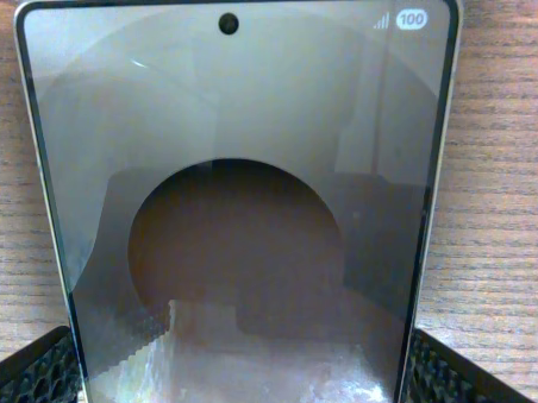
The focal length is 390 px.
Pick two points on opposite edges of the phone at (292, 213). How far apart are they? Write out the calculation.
Real size ≈ 8.6 cm
Edges: (49, 213), (431, 213)
Apparent size = 431 − 49 = 382 px
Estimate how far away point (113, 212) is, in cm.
8.5
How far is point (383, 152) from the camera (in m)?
0.08
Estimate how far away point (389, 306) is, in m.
0.09
